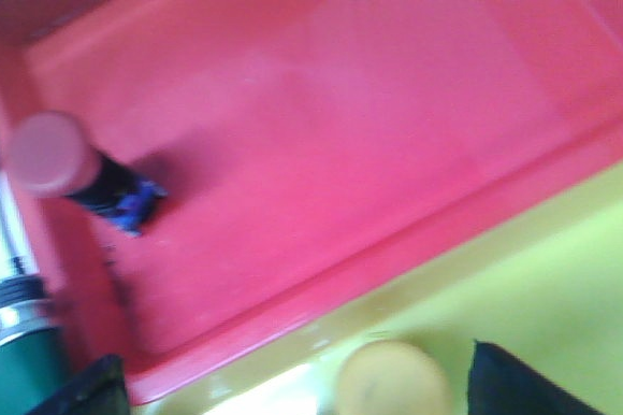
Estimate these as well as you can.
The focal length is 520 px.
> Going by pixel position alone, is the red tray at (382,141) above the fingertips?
Yes.
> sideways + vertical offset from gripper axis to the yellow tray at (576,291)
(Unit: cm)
You'd move 12.6 cm right and 3.2 cm down.
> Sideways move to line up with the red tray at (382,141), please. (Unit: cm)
That's 4.5 cm right.
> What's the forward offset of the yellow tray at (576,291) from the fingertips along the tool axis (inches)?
The yellow tray at (576,291) is 4.6 in ahead.
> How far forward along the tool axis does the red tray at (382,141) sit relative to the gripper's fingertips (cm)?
The red tray at (382,141): 17.7 cm.
